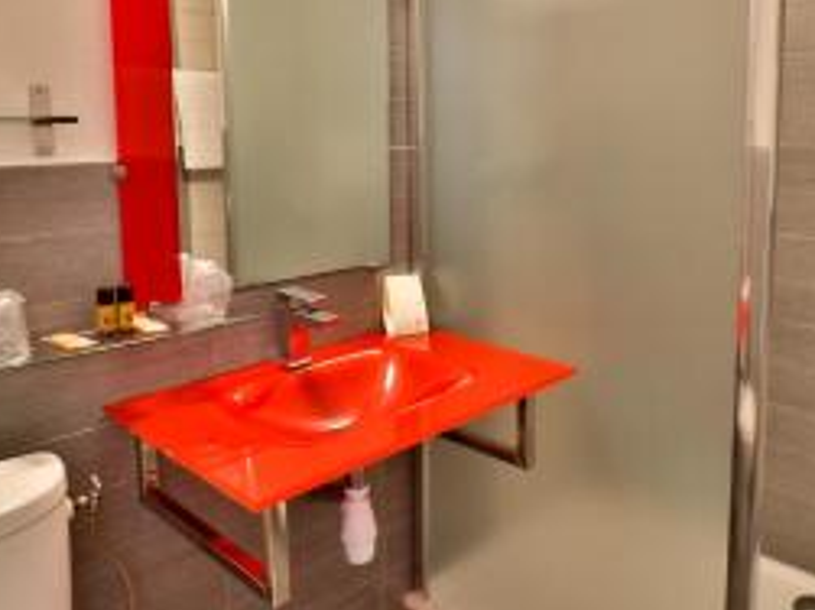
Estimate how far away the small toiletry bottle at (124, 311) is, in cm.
128.2
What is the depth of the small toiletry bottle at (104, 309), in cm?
126.7
